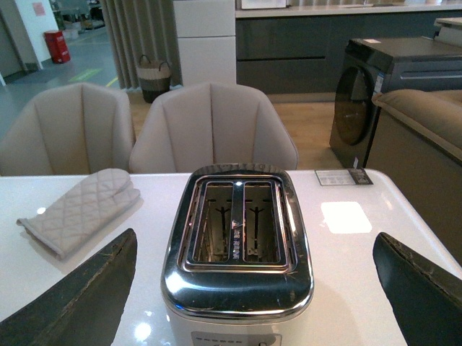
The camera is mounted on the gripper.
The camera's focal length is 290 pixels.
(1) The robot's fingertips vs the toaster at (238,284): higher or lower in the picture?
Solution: higher
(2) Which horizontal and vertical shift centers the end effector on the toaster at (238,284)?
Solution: 0.001 meters to the left, 0.155 meters down
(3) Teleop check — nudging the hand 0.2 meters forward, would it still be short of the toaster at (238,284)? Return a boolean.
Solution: false
